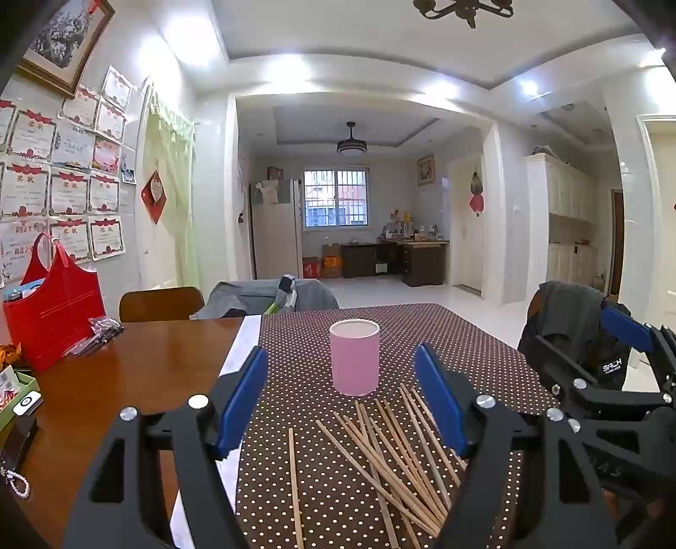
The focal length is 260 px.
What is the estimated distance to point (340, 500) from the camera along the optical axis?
199mm

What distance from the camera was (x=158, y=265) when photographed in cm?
156.4

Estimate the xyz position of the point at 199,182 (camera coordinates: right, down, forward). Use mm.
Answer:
(-1280, -913, 1984)

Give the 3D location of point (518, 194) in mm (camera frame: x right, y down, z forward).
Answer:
(2238, -1107, 2562)

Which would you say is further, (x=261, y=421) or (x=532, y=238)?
(x=532, y=238)

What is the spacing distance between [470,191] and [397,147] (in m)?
1.668

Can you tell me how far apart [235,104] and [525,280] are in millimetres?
3943

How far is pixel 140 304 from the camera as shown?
32.38 inches

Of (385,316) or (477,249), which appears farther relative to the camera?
(477,249)

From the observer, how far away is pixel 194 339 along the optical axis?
0.590 meters

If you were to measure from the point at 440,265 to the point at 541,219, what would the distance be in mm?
1788

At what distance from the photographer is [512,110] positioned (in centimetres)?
207.8

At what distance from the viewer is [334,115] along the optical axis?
10.331 ft

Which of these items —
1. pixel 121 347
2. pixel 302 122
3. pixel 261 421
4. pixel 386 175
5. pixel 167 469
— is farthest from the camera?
pixel 386 175

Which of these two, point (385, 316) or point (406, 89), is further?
point (406, 89)

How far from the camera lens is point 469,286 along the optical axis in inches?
144.12

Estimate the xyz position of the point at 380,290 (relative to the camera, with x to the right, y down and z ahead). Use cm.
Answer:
(58.8, 11.7, 377.0)

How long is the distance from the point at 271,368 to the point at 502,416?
47.3cm

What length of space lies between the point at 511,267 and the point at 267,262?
333.3 centimetres

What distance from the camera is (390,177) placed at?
4795mm

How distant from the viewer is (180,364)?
1.518 ft

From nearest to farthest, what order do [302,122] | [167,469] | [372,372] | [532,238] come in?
[167,469]
[372,372]
[532,238]
[302,122]

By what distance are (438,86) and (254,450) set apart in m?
3.039
